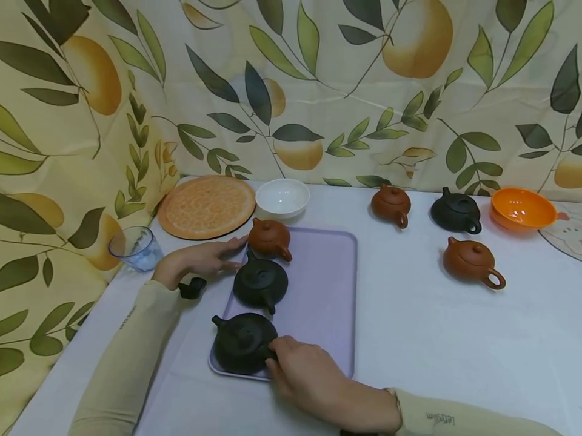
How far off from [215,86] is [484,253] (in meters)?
0.565

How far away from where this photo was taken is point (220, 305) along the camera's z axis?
1.609 ft

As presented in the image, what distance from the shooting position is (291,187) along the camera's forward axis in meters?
0.622

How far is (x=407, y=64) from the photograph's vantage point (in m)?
0.452

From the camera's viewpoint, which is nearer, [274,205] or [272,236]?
[272,236]

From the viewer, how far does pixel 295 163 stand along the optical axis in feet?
2.132

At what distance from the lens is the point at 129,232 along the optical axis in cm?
56.4

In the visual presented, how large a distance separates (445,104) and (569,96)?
0.176 m

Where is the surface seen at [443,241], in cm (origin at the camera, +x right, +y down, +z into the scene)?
(30.2, 5.1, 56.3)

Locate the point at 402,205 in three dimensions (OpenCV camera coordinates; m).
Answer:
(0.220, -0.027, 0.562)

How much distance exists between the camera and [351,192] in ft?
2.225

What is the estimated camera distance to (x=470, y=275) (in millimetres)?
482

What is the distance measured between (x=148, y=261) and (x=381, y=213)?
46.5 centimetres

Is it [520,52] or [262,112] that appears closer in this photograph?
[520,52]

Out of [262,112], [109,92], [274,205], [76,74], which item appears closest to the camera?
[76,74]

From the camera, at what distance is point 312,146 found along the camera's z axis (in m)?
0.603

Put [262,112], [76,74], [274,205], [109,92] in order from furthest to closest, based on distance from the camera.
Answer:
[274,205] → [262,112] → [109,92] → [76,74]

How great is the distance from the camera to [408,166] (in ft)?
1.955

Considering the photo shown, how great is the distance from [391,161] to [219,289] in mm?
440

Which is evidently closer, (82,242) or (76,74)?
(76,74)

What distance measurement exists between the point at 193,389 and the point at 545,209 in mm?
711

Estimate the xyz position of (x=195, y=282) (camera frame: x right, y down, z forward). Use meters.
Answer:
(-0.161, 0.121, 0.502)

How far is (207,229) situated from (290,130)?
11.11 inches
